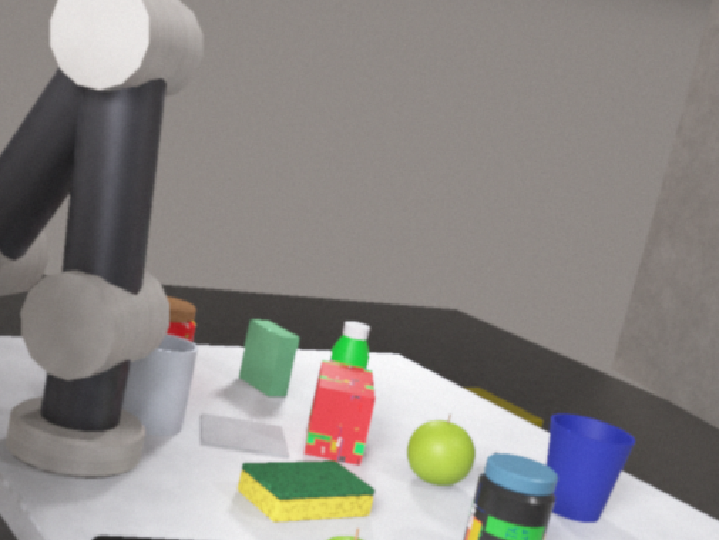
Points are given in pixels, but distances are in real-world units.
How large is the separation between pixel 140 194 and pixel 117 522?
0.910 feet

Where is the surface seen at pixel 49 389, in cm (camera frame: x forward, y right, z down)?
(90.4, -27.7, 10.7)

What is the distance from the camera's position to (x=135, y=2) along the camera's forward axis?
0.827 meters

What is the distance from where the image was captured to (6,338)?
1.245m

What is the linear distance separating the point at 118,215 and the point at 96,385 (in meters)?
0.152

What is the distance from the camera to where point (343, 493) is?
92.3 centimetres

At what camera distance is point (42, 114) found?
90.2 centimetres

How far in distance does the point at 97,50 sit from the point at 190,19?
10.3cm

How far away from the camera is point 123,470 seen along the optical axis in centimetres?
90.9

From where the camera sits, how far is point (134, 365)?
1030 millimetres

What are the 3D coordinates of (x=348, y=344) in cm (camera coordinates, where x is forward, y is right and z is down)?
(121.7, -1.4, 8.8)

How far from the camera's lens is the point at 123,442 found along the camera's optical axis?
902 mm

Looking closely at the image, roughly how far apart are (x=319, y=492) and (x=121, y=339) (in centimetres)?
22.1

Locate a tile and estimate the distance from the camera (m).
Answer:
[244, 435], 1.084 m

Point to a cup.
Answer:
[585,465]

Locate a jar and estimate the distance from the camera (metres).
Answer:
(508, 517), 0.861 metres

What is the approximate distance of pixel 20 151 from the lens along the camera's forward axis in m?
0.921
